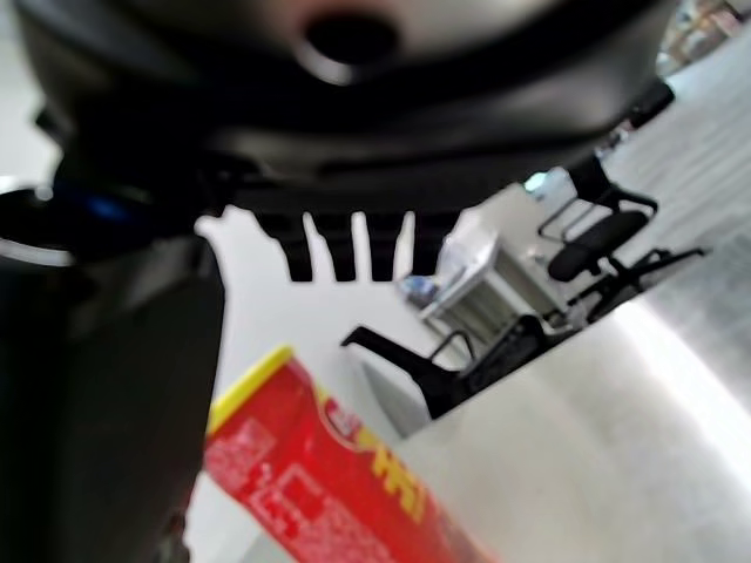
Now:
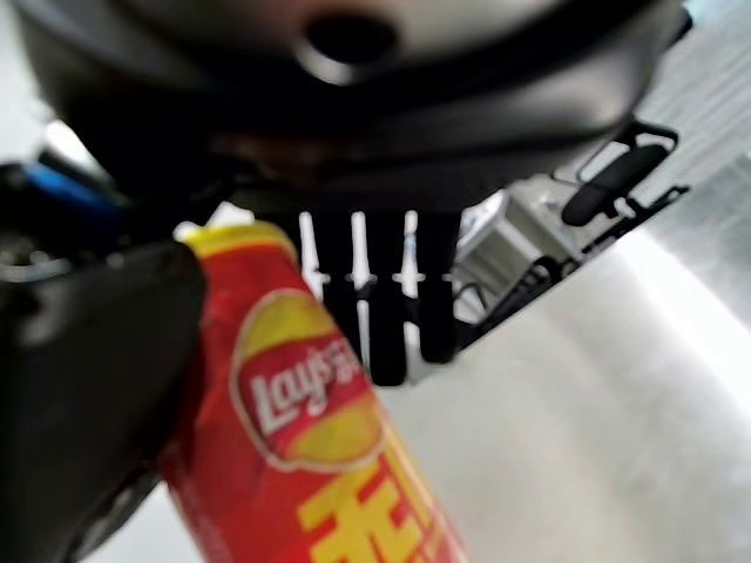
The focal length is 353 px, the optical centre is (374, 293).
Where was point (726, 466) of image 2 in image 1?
out of view
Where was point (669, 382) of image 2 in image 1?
[622, 495]
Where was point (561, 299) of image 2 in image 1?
[537, 381]
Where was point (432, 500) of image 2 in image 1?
out of view
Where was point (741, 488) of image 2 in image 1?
out of view
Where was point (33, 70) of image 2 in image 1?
on the gripper
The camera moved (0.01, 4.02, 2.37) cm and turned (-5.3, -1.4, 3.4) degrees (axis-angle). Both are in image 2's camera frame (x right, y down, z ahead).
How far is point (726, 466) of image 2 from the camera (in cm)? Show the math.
In image 1: out of view, so can't triangulate
Depth by eye: about 13.2 cm
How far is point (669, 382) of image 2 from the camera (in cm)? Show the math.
In image 1: (622, 495)
Lens distortion: small
Corrected for the turn = (622, 495) rotated by (5.3, 1.4, -3.4) degrees = (634, 442)
Disparity in y = 442 - 382 = 60 px
Pixels from centre = 442 - 293 = 149 px
Depth = (focal length * move down - pixels from centre * move ahead) / disparity = (353 * 4.02 - 149 * 2.37) / 60 = (1419.06 - 353.13) / 60 = 1065.93 / 60 = 17.8 cm
